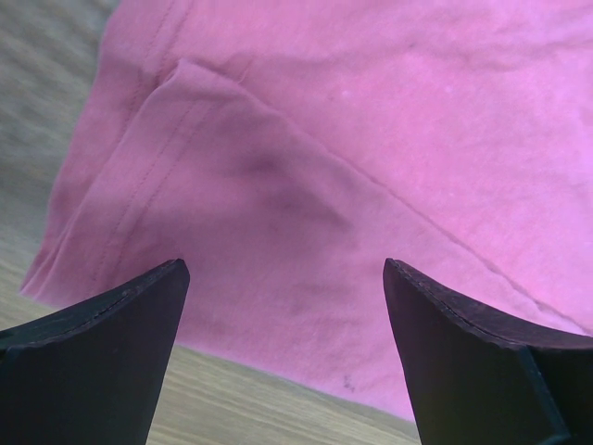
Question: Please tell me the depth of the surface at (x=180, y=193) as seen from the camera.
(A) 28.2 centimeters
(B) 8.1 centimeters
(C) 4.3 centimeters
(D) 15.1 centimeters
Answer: (D) 15.1 centimeters

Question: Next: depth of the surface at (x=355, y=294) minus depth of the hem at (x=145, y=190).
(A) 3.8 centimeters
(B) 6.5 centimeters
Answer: (A) 3.8 centimeters

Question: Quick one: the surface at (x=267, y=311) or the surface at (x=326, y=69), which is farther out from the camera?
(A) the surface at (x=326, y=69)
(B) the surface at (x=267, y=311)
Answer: (B) the surface at (x=267, y=311)

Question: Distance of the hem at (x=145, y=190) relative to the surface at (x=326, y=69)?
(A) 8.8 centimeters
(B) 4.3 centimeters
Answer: (A) 8.8 centimeters

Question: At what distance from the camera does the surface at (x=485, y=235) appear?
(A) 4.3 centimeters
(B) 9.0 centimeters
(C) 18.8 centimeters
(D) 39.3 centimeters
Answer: (C) 18.8 centimeters

